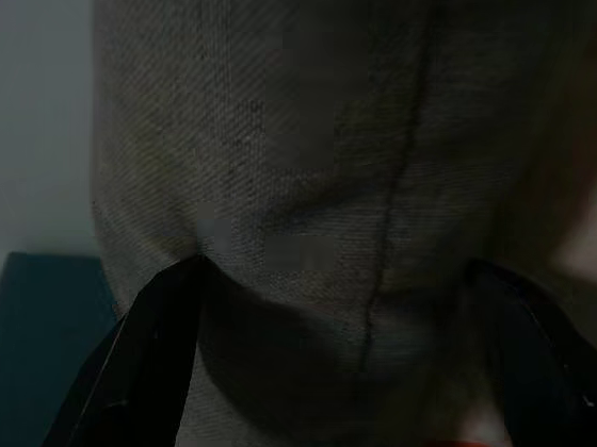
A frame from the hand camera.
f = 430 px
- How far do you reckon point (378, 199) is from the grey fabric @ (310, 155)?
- It comes to 1.5 centimetres.
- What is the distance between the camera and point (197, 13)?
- About 6.2 centimetres.
